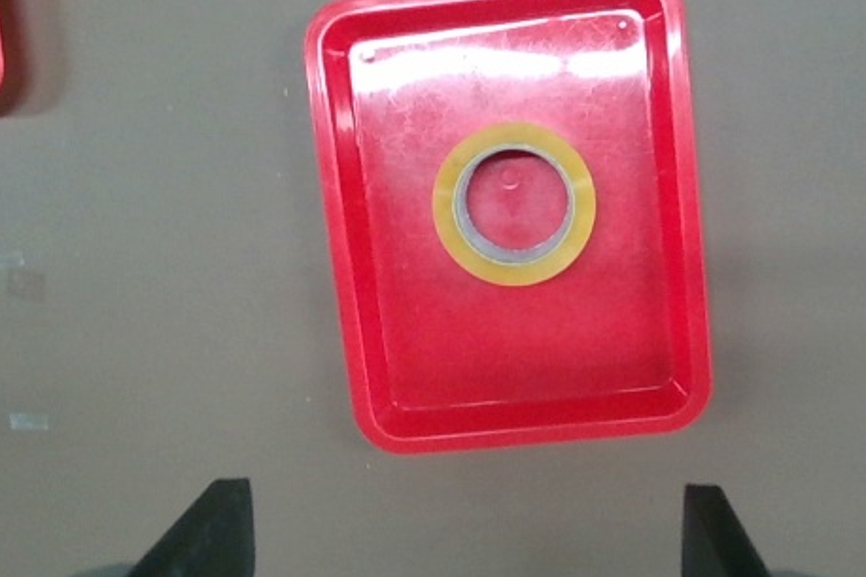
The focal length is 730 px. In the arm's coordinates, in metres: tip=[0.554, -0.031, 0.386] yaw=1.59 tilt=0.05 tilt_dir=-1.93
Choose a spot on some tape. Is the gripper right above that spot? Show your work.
Tape: at (503, 265)
Spot straight below the gripper: (527, 274)
Offset right in the image ≈ -0.016 m
Offset up in the image ≈ 0.006 m
Image right, in the arm's axes = (cos(yaw), sin(yaw)) = (cos(1.59), sin(1.59)) = (-0.019, 1.000)
Image up, in the arm's axes = (-sin(yaw), cos(yaw)) = (-1.000, -0.019)
Move = offset right · image right + offset up · image up = -0.016 · (-0.019, 1.000) + 0.006 · (-1.000, -0.019) = (-0.006, -0.016) m
Goal = tip + move = (0.554, -0.031) + (-0.006, -0.016) = (0.548, -0.047) m
Distance to move = √((-0.006)² + (-0.016)²) = 0.017 m
Lined up (within 0.02 m)? 0.017 < 0.02, so yes
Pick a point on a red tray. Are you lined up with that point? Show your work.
Red tray: at (486, 341)
Spot straight below the gripper: (527, 274)
Offset right in the image ≈ -0.033 m
Offset up in the image ≈ -0.059 m
Image right, in the arm's axes = (cos(yaw), sin(yaw)) = (cos(1.59), sin(1.59)) = (-0.019, 1.000)
Image up, in the arm's axes = (-sin(yaw), cos(yaw)) = (-1.000, -0.019)
Move = offset right · image right + offset up · image up = -0.033 · (-0.019, 1.000) + (-0.059) · (-1.000, -0.019) = (0.060, -0.032) m
Goal = tip + move = (0.554, -0.031) + (0.060, -0.032) = (0.614, -0.063) m
Distance to move = √(0.060² + (-0.032)²) = 0.068 m
Lined up (within 0.02 m)? 0.068 ≥ 0.02, so no
